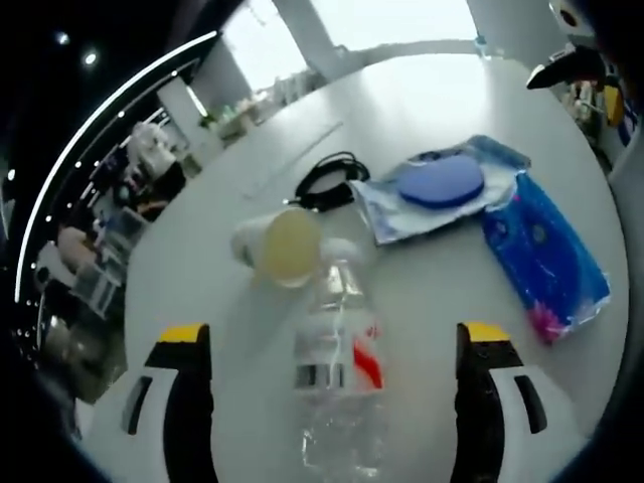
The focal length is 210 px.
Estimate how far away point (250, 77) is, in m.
3.085
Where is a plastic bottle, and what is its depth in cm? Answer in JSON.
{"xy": [338, 357], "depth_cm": 9.5}
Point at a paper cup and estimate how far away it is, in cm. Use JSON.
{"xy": [278, 244], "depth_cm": 17.0}
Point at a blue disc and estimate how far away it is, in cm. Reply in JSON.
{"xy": [448, 181], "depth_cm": 19.8}
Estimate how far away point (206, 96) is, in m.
4.048
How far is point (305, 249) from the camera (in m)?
0.187
